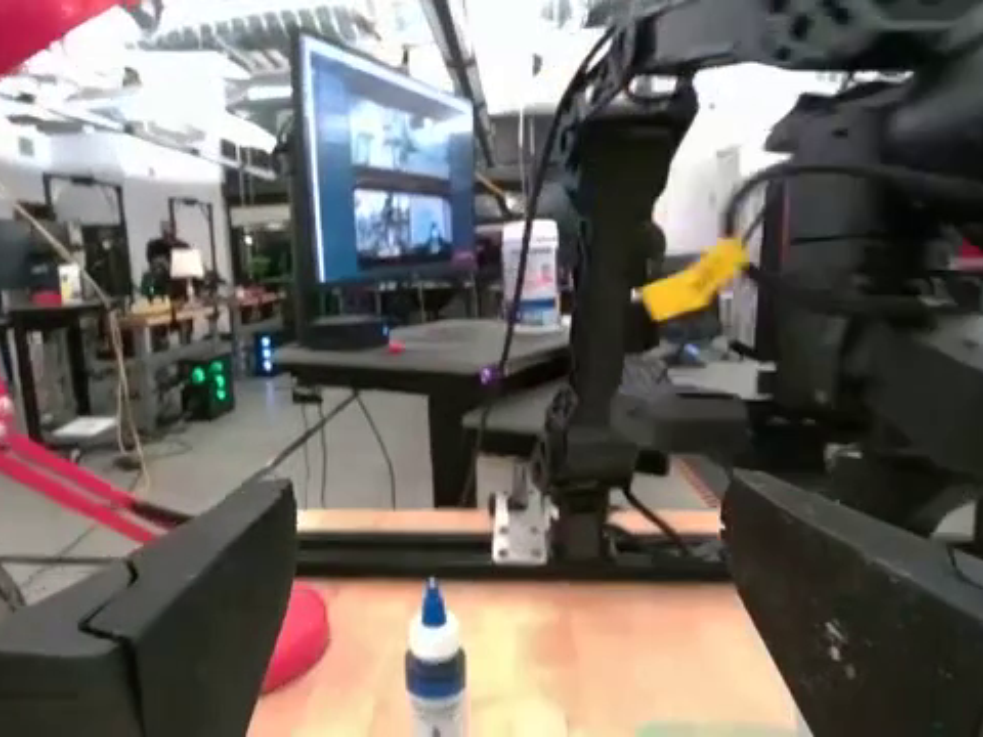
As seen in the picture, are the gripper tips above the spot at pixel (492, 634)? Yes.
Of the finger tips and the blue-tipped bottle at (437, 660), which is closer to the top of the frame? The finger tips.
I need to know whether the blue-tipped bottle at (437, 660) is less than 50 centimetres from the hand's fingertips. Yes.
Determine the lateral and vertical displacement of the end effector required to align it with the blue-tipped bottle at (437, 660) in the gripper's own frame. Left by 1.5 centimetres, down by 22.0 centimetres.
